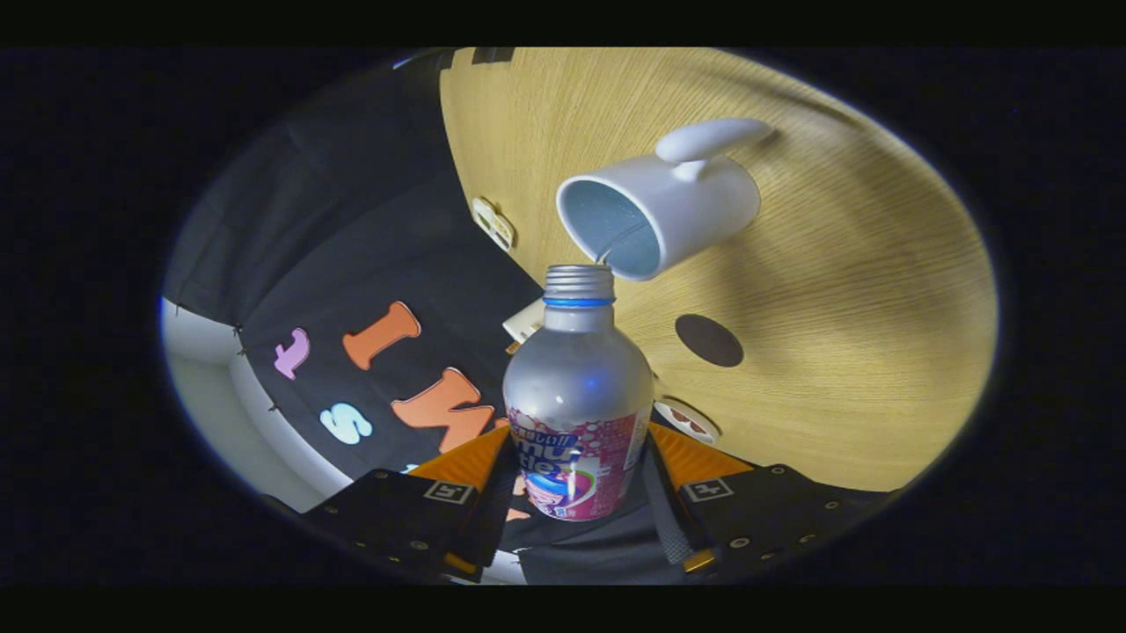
Hey, how wide's the matt frosted bottle? [centimeters] Digits only.
5.8

Distance of the cup seen at (676, 207) relative to the matt frosted bottle seen at (578, 387)? [centimeters] Digits only.
9.5

In this picture, how far from the camera is the cup? [centimeters] Digits only.
10.9

